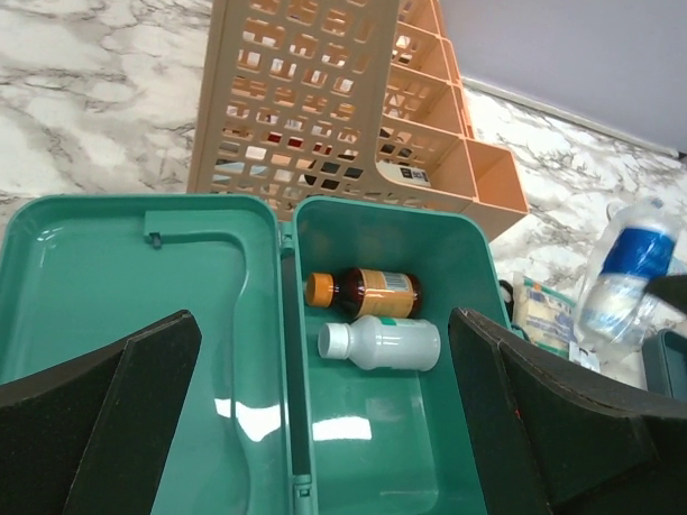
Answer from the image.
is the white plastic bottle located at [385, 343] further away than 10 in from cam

yes

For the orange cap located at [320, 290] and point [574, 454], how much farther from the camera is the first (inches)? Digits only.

12

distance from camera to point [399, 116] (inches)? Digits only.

21

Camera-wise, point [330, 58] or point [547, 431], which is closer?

point [547, 431]

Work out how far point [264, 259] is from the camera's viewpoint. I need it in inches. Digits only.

11

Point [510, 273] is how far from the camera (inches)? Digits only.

20

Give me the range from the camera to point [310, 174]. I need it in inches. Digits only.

14

